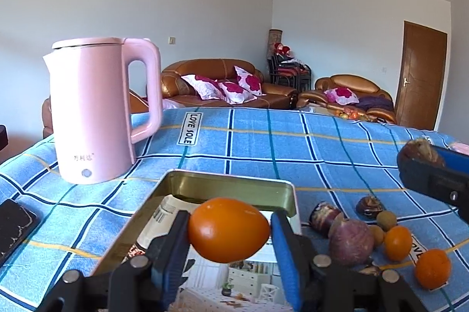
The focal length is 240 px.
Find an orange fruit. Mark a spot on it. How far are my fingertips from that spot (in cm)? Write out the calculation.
Where the fingertips would meet: pixel (230, 218), depth ≈ 13.1 cm
Orange fruit: pixel (227, 229), depth ≈ 10.1 cm
Forward = object depth − fingertip depth = 10.1 − 13.1 = -3.0 cm
Right of the fingertips ≈ -0.1 cm
Down from the fingertips ≈ -0.3 cm
Distance = √(forward² + right² + down²) = √((-3.0)² + (-0.1)² + (-0.3)²) = 3.0 cm
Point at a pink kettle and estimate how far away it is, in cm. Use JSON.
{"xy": [95, 138], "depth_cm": 29.7}
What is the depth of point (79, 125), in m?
0.28
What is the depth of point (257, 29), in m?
3.81
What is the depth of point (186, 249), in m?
0.10
